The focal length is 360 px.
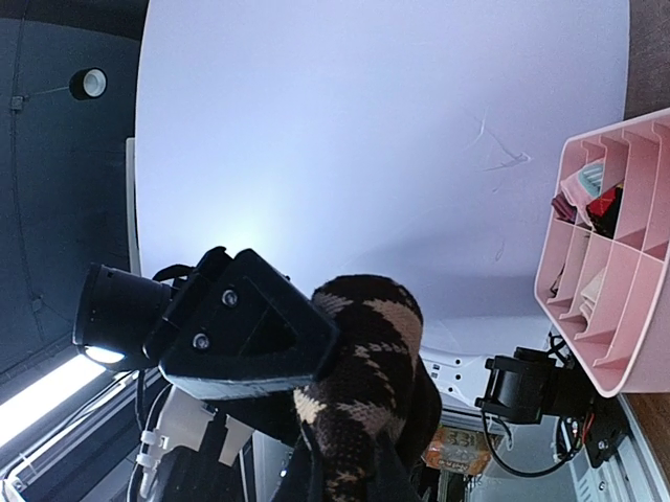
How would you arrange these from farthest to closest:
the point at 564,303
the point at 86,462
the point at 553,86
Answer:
the point at 86,462, the point at 553,86, the point at 564,303

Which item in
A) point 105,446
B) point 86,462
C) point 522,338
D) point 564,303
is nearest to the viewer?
point 564,303

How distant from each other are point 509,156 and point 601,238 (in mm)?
232

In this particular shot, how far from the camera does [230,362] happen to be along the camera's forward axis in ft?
0.358

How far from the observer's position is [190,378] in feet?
0.371

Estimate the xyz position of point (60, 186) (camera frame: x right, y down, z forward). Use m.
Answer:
(-1.631, -0.362, 1.601)

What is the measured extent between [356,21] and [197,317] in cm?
56.0

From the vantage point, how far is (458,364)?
0.382 m

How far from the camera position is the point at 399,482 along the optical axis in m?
0.061

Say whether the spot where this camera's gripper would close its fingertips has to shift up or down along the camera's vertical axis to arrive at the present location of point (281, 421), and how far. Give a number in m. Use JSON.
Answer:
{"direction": "down", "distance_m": 0.028}

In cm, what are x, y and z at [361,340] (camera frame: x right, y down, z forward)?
(0.6, 2.5, 9.6)

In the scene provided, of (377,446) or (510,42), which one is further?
(510,42)

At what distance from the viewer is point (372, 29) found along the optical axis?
1.663 feet

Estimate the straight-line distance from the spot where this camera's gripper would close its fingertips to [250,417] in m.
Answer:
0.072

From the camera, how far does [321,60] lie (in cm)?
54.4

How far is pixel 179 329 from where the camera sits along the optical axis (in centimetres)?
14.4

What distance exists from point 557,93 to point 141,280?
589mm

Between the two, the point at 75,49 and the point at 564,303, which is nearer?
the point at 564,303

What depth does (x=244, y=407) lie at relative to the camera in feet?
0.480

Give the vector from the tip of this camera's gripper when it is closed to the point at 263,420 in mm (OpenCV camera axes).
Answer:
(-37, 25, 57)

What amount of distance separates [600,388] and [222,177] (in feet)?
2.224

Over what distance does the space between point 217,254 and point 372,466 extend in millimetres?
123

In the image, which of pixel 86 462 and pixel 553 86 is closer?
pixel 553 86

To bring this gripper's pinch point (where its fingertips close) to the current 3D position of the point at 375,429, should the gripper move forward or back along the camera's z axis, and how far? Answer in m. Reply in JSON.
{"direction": "back", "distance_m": 0.017}

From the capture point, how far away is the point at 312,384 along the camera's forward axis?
8.9cm

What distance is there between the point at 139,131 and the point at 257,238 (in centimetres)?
39.2

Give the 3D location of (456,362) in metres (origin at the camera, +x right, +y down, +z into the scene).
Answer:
(0.136, 0.132, 0.385)
